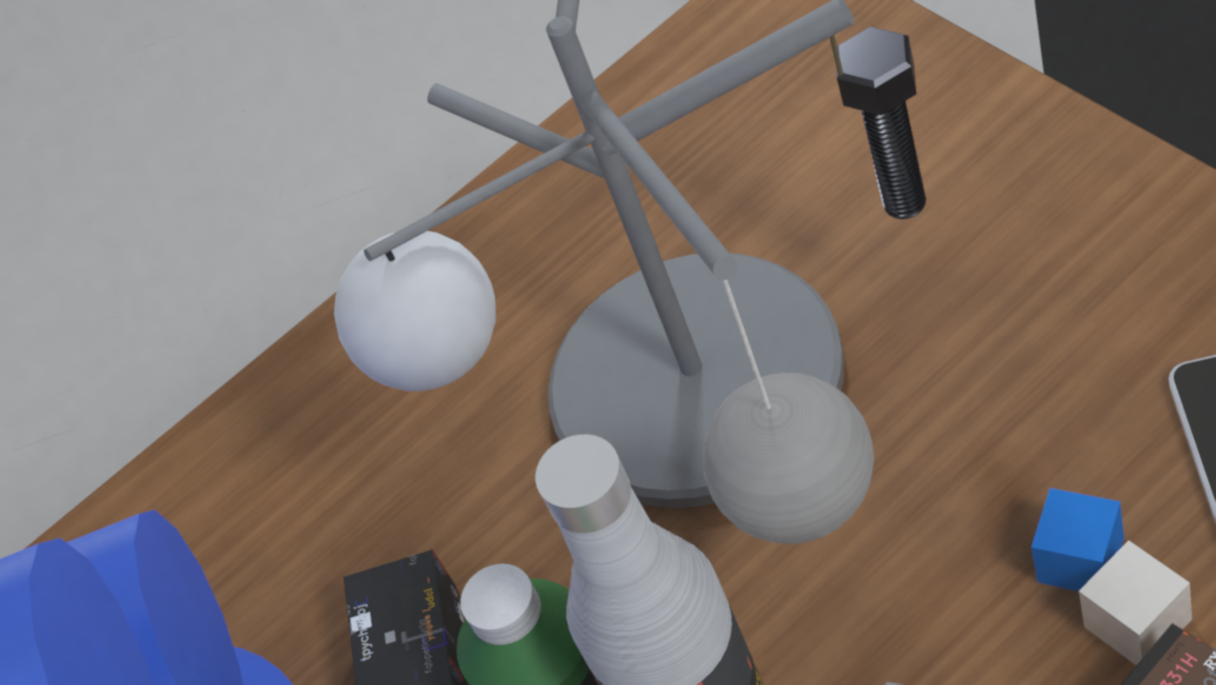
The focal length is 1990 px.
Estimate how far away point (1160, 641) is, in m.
0.801
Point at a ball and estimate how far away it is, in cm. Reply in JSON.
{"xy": [788, 458], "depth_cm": 74.5}
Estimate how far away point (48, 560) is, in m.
0.680
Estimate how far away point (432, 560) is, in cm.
91.7
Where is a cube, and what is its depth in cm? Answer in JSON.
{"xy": [1134, 601], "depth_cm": 82.4}
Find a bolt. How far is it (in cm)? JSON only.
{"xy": [884, 113], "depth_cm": 83.6}
